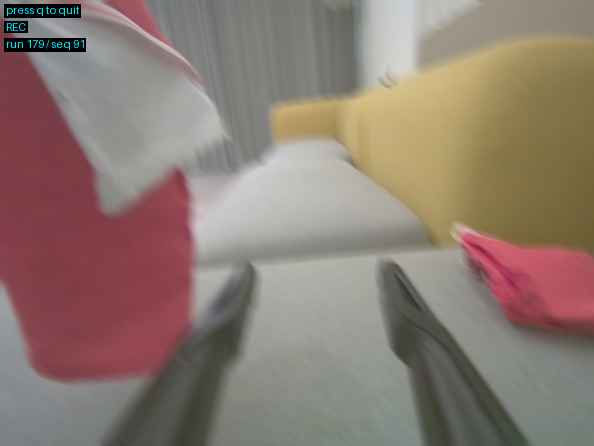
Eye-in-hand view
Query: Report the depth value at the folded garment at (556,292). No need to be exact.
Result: 258 mm.
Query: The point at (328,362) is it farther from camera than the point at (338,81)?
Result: No.
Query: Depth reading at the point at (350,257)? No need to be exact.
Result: 461 mm.
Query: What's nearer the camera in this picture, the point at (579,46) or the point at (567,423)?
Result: The point at (567,423).
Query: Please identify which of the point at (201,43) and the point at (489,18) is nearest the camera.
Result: The point at (489,18).
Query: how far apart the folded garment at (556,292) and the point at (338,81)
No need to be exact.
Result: 3550 mm.
